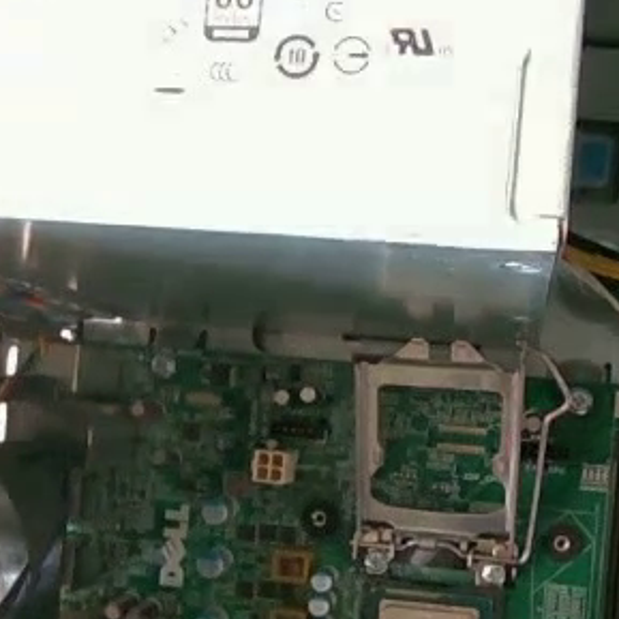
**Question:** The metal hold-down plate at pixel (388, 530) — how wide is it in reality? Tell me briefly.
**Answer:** I'd put it at 4.6 cm.

